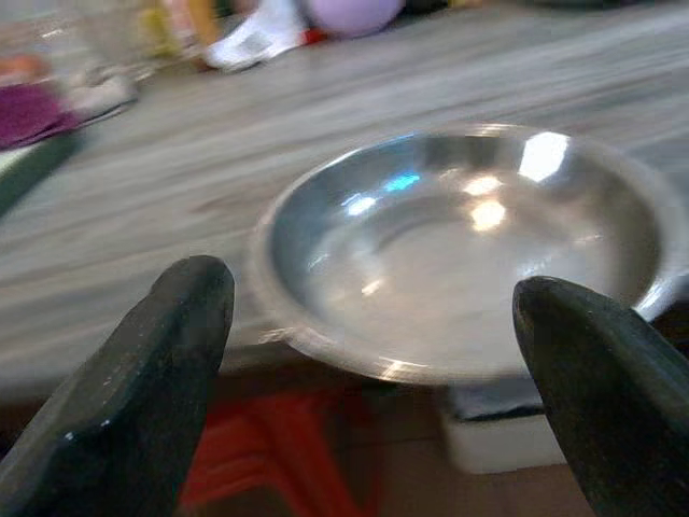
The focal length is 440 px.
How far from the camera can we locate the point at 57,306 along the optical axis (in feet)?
0.80

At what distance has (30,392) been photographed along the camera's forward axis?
0.20 m

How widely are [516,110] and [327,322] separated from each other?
9.14 inches

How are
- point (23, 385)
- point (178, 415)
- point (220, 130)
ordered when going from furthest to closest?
point (220, 130)
point (23, 385)
point (178, 415)

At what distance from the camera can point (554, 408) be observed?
3.27 inches

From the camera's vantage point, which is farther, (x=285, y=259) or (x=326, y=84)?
(x=326, y=84)

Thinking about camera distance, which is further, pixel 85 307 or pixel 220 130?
pixel 220 130

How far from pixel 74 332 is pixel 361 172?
0.17 meters

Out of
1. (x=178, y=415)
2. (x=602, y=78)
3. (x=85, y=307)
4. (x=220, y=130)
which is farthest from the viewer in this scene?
(x=220, y=130)

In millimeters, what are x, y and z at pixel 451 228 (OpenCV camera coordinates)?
(53, -15, 221)

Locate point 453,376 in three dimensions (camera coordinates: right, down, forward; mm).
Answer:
(37, 41, 152)

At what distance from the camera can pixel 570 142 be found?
0.23 m

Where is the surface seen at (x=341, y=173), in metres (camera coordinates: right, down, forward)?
(-0.003, -0.048, 0.249)

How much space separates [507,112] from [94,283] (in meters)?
0.30

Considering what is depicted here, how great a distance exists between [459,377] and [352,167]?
14.1cm

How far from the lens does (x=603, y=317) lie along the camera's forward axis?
7.5cm

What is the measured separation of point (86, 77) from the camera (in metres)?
0.63

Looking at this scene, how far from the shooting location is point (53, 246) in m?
0.31

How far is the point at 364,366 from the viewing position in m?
0.16

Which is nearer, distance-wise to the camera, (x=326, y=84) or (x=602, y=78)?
(x=602, y=78)

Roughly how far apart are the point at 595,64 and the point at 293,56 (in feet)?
1.23

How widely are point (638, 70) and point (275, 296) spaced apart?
13.18 inches

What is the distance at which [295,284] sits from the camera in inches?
8.05
